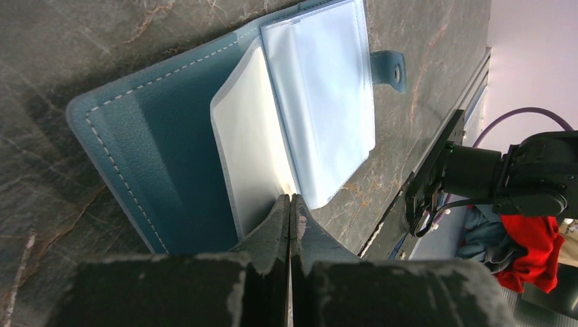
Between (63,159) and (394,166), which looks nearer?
(63,159)

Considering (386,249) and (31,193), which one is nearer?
(31,193)

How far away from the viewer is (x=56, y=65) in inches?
2.89

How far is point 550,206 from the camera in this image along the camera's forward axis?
28.4 cm

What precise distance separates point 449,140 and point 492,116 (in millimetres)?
315

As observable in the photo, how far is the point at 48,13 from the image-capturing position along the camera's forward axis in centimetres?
7.1

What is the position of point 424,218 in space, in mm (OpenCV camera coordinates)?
(164, 67, 366)

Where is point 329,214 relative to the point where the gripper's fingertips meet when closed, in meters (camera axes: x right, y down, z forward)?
(0.026, 0.014, 0.046)

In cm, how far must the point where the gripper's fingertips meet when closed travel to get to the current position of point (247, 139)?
4.6

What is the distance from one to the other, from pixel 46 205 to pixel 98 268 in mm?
63

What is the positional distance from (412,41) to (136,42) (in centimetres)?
22.4

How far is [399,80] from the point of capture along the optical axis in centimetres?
16.7

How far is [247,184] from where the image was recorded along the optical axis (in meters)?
0.118

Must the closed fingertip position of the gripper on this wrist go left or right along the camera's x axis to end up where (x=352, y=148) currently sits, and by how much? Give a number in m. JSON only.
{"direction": "right", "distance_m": 0.037}

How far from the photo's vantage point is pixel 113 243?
93 mm

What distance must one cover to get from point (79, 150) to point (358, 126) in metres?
0.137

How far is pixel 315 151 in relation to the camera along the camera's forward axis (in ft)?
0.483

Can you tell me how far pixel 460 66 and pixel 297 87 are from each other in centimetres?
35.5

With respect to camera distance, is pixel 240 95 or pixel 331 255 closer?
pixel 331 255

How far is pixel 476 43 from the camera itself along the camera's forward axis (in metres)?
0.433

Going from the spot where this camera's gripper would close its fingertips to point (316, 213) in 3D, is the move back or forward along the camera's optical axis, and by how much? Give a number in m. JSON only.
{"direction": "forward", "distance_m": 0.034}

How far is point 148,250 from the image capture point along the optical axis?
4.03 inches

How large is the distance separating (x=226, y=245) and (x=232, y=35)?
0.084 meters

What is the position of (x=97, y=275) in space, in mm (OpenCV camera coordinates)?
(-22, 12, 32)

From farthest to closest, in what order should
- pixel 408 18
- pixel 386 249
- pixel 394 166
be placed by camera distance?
pixel 386 249 > pixel 394 166 > pixel 408 18

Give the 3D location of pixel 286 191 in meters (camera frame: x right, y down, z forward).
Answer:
(-0.004, 0.014, 0.147)

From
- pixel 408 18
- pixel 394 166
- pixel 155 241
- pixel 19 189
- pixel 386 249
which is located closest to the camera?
pixel 19 189
